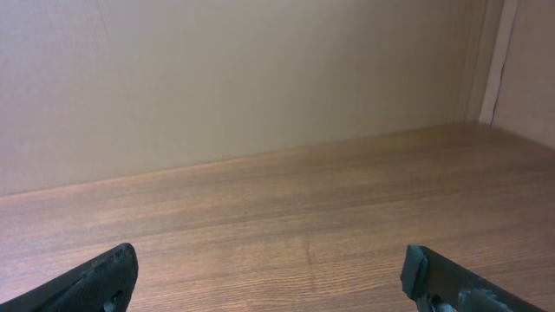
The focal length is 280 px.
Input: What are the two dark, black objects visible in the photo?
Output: They appear to be the two fingers of the gripper.
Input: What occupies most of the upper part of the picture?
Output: It is a plain beige wall or upright panel.
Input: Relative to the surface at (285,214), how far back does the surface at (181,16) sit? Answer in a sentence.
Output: In this image, the surface at (181,16) is behind the surface at (285,214) by roughly 3.3 inches.
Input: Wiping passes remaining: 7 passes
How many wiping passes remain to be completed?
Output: 7 passes
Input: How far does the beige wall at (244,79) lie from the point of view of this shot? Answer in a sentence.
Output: The camera is separated from the beige wall at (244,79) by 22.3 inches.
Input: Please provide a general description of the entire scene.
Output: The photo shows a bare, brown wood-grain surface with a plain beige wall or panel behind it. A pale vertical strip and another upright panel are visible at the upper right. Two black gripper fingers extend into view from the lower corners, and no loose objects rest on the surface.
